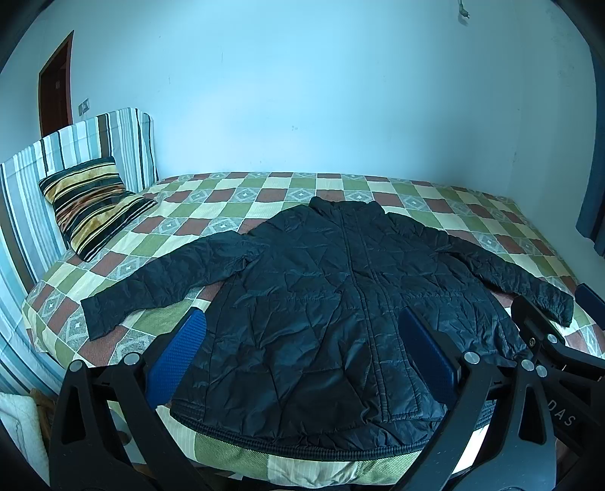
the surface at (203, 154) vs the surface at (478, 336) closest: surface at (478, 336)
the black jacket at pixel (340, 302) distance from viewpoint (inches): 14.3
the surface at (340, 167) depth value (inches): 39.9
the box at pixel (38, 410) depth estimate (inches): Can't see any box
